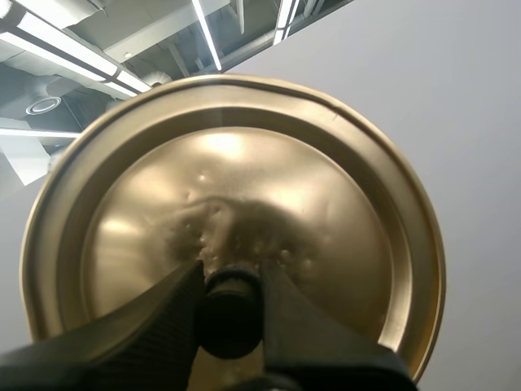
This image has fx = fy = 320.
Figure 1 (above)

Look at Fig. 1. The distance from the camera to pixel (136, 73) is 10.1 ft.
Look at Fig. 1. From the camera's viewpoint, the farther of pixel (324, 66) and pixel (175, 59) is pixel (175, 59).
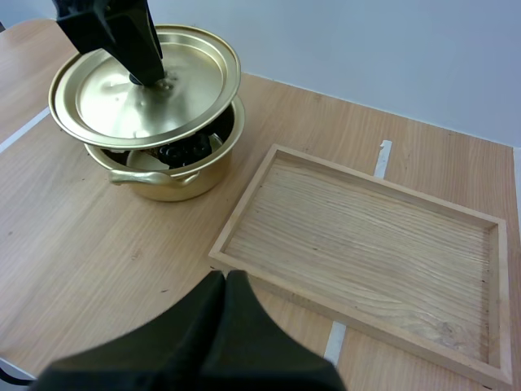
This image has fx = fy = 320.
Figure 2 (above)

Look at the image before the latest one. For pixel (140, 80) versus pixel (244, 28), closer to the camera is pixel (140, 80).
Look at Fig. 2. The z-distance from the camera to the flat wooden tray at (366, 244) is 1.0 ft.
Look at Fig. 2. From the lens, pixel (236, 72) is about 1.0 ft away.
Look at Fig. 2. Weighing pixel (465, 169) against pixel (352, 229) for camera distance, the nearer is pixel (352, 229).
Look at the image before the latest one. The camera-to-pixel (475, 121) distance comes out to 1.2 ft.
